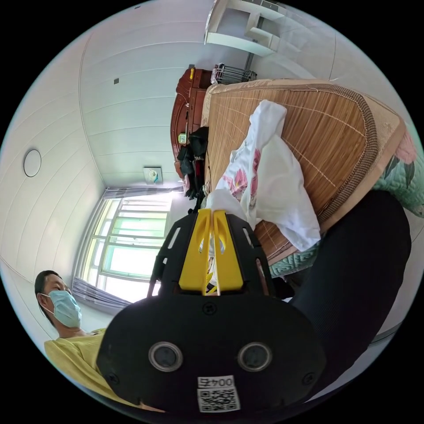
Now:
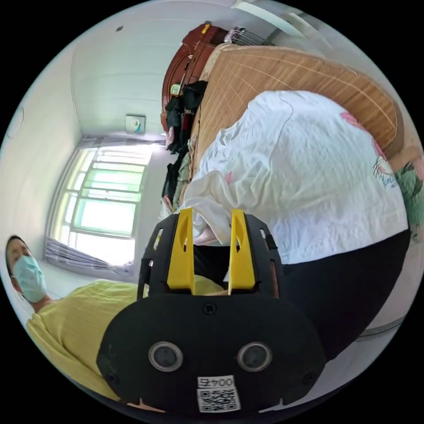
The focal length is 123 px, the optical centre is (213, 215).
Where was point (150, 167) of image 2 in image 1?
[172, 213]
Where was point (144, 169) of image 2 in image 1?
[166, 215]
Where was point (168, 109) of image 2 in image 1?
[180, 159]
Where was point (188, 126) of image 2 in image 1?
[201, 172]
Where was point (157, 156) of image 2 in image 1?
[177, 202]
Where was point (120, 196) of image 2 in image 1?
[146, 242]
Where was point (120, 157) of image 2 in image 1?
[143, 206]
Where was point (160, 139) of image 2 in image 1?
[177, 186]
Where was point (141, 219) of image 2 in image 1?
hidden
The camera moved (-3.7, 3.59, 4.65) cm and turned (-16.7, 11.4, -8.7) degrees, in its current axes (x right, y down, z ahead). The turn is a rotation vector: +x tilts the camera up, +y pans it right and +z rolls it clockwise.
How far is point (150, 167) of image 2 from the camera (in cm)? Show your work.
Same point in image 1: (172, 213)
Lens distortion: too large to triangulate
Depth by eye ~ 228.9 cm
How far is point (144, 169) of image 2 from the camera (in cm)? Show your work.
Same point in image 1: (166, 215)
Lens distortion: too large to triangulate
Depth by eye ~ 231.0 cm
